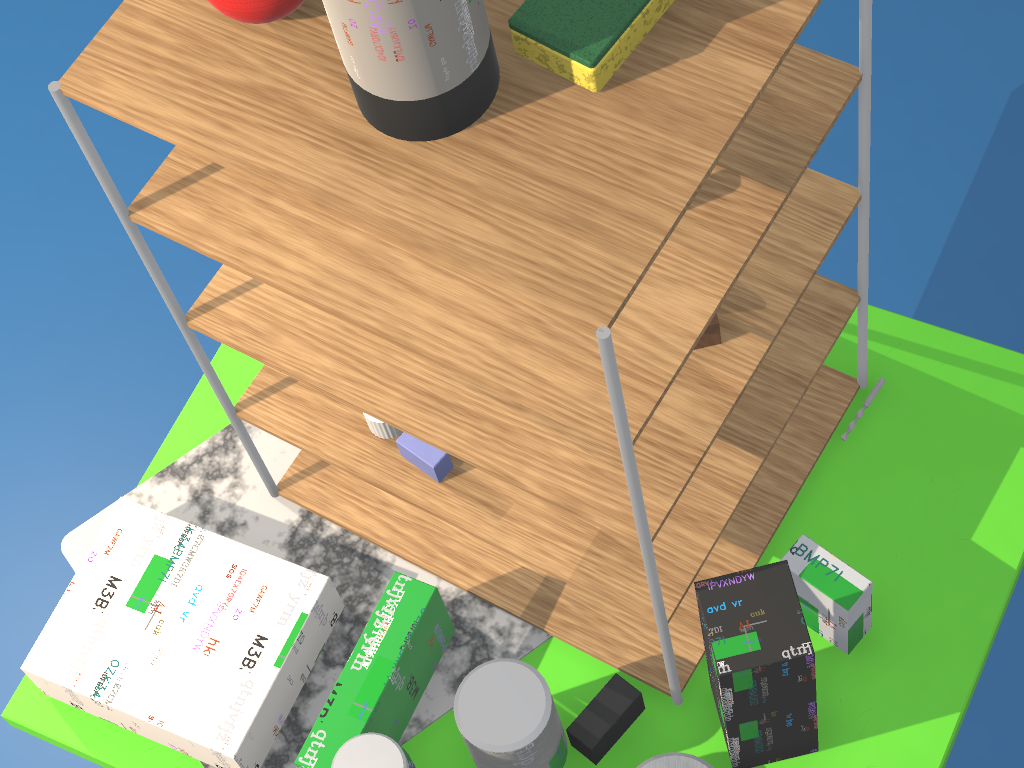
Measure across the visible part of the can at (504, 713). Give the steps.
Physical size ≈ 7.7 cm
Opposite edges: (454, 713), (557, 713)
Size in the image = 557 − 454 = 103 px
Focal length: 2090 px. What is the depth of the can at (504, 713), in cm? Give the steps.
Distance = focal length × physical size ÷ size in the image = 2090 × 7.7 ÷ 103 = 156.2 cm
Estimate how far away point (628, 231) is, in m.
1.18
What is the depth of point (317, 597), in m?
1.67
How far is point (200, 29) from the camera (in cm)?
130.1
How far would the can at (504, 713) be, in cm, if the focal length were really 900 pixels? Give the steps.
Distance = focal length × physical size ÷ size in the image = 900 × 7.7 ÷ 103 = 67.3 cm
